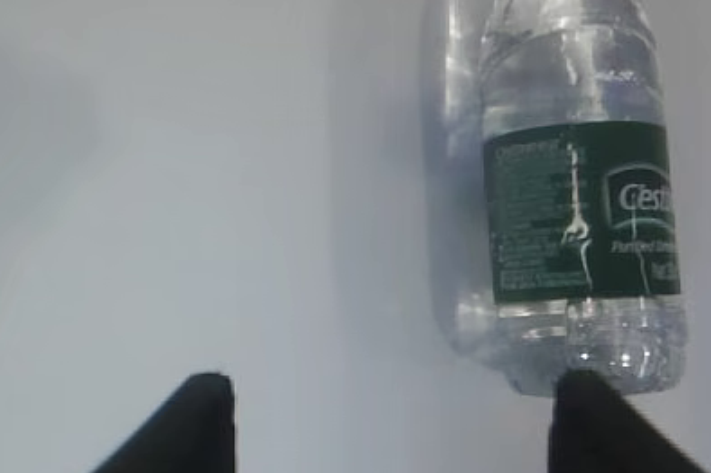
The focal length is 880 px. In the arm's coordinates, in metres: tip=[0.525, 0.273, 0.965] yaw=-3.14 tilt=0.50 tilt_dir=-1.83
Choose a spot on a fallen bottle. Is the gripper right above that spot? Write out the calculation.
Fallen bottle: at (576, 159)
Where the gripper would land: (309, 352)
Offset right in the picture ≈ 0.076 m
Offset up in the picture ≈ 0.061 m
Picture right, in the arm's axes = (cos(yaw), sin(yaw)) = (cos(-3.14), sin(-3.14)) = (-1.000, -0.002)
Picture up, in the arm's axes = (-sin(yaw), cos(yaw)) = (0.002, -1.000)
Move = offset right × picture right + offset up × picture up = 0.076 × (-1.000, -0.002) + 0.061 × (0.002, -1.000) = (-0.076, -0.061) m
Target = tip + move = (0.525, 0.273) + (-0.076, -0.061) = (0.449, 0.212) m
Length of the move = √((-0.076)² + (-0.061)²) = 0.097 m
Lined up (within 0.02 m)? 0.097 ≥ 0.02, so no
